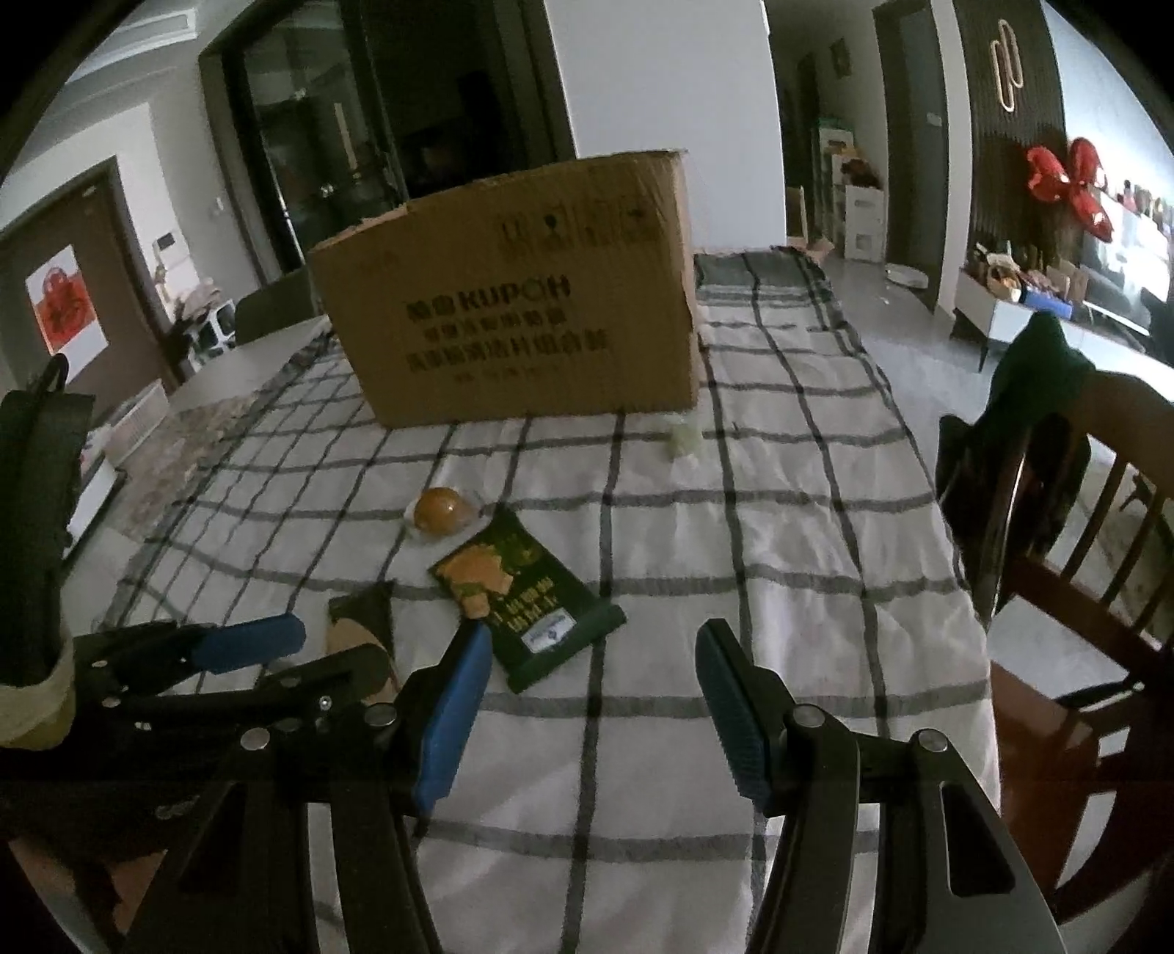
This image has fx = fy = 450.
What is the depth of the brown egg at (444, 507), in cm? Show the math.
True span ≈ 2.8 cm
Edges: (423, 531), (458, 494)
Span in the image = √((458 − 423)² + (531 − 494)²) = 51 px
Distance = focal length × true span / span in the image = 450 × 2.8 / 51 = 24.7 cm
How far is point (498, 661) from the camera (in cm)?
17.1
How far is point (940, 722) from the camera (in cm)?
11.6
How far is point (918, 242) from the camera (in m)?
2.02
